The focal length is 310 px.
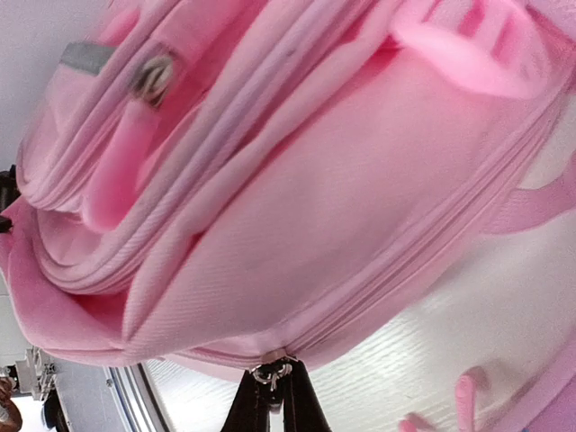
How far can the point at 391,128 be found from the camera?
8.5 centimetres

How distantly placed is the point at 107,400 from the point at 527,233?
493 mm

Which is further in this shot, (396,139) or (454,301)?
(454,301)

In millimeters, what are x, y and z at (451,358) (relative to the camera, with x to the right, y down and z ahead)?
(84, 70, 126)

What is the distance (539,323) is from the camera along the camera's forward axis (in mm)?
102

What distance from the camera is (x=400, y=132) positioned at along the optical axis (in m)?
0.085

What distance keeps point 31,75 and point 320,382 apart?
0.592 m

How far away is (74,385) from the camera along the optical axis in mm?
451

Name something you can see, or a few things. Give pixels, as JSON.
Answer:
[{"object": "bag", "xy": [315, 180]}]

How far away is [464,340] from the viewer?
0.124 m

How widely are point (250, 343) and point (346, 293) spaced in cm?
3.2

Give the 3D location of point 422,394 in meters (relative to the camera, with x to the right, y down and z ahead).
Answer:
(0.073, 0.092, 0.132)

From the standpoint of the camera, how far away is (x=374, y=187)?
0.086 meters

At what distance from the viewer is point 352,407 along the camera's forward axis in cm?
15.4

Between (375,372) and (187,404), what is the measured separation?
0.190 metres

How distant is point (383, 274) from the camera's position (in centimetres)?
9.4

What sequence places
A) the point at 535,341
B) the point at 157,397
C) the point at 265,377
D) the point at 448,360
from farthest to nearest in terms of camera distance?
the point at 157,397
the point at 448,360
the point at 535,341
the point at 265,377

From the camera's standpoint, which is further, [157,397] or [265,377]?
[157,397]
